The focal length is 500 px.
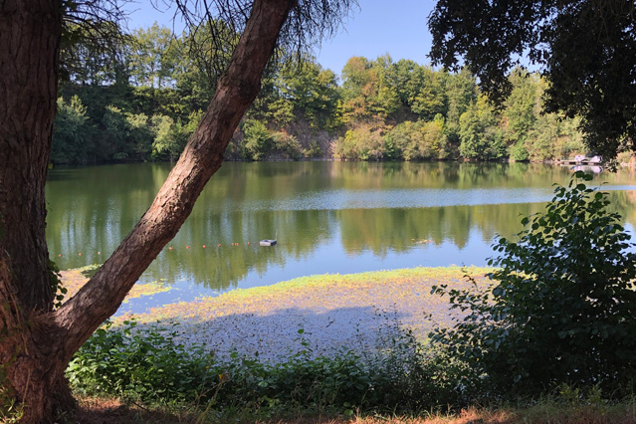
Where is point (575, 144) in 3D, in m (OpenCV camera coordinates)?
(24.17, -6.30, 46.45)

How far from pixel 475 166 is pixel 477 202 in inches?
1091

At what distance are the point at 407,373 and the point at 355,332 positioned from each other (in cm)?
278

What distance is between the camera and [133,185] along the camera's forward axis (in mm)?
26272

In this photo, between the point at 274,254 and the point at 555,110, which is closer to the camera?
the point at 555,110

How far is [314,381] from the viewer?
4.11 m

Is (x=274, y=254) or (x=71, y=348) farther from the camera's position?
(x=274, y=254)

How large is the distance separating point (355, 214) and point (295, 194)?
6.22 metres

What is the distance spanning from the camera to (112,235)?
1472 cm

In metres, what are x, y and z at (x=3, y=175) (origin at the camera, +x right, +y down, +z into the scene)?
(-1.25, -0.14, 2.06)

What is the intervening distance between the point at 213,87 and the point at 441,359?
3047 mm

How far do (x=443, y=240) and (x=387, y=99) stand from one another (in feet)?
160

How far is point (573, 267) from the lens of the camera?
366cm

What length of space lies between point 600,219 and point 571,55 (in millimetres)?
1599

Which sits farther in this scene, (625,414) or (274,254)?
(274,254)

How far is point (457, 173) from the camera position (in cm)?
3982

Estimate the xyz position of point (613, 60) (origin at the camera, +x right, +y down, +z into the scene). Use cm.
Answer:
(264, -135, 443)

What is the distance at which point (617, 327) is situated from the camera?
130 inches

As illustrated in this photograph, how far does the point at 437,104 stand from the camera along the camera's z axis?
198ft

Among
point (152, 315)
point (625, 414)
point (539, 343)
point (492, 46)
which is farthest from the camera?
point (152, 315)

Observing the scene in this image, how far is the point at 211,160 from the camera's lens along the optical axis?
2.06 meters

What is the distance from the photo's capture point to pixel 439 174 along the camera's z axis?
128 ft

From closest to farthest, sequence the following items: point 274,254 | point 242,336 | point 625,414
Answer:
point 625,414
point 242,336
point 274,254
